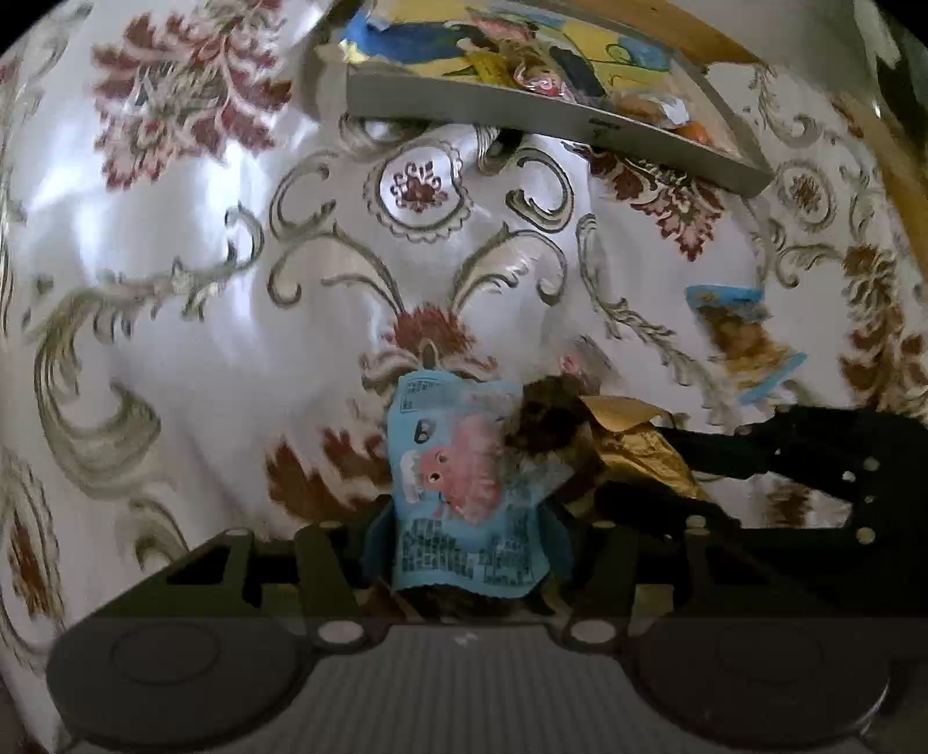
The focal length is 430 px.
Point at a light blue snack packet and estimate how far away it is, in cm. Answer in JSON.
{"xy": [465, 496], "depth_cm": 14.6}
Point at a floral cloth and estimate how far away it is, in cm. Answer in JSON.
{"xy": [230, 263], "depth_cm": 18.4}
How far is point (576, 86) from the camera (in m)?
0.27
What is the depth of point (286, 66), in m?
0.20
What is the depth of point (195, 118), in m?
0.17
